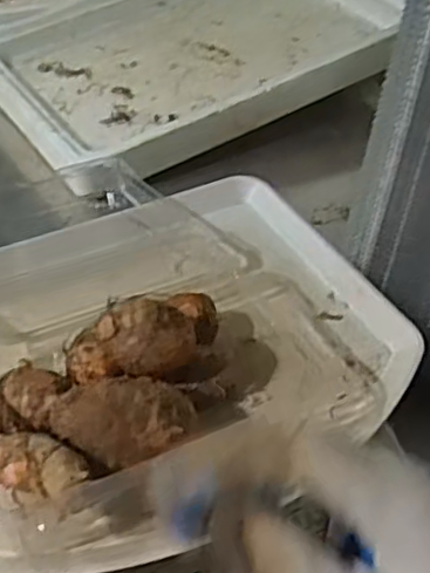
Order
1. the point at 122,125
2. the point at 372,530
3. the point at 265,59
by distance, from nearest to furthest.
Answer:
the point at 372,530 → the point at 122,125 → the point at 265,59

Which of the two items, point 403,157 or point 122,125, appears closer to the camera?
point 403,157

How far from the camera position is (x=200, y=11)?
0.947 m

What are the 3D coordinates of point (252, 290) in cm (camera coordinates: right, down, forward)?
(2.4, 0.2, 47.6)

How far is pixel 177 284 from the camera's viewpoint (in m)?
0.473

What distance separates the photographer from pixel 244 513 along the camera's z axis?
228 millimetres

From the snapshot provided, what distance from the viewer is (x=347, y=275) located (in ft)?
1.563

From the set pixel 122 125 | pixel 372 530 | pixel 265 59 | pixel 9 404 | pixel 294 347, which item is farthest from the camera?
pixel 265 59

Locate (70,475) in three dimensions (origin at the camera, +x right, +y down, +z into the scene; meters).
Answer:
(-0.063, 0.083, 0.320)

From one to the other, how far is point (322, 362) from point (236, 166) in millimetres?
470

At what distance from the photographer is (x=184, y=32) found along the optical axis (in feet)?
2.991

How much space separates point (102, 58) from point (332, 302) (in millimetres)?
526

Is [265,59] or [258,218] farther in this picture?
[265,59]

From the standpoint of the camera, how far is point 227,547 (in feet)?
0.745

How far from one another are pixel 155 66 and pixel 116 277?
1.496 ft

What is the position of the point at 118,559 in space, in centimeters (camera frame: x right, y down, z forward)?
(-4.3, 12.1, 32.3)

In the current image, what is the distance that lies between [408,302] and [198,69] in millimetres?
456

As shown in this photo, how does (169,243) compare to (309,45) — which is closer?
(169,243)

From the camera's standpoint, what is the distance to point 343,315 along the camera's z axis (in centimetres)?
46.6

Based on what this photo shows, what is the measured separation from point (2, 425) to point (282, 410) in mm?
150

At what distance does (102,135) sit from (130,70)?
0.428ft

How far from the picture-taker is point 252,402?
1.329ft

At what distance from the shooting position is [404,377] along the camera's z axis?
1.378 feet
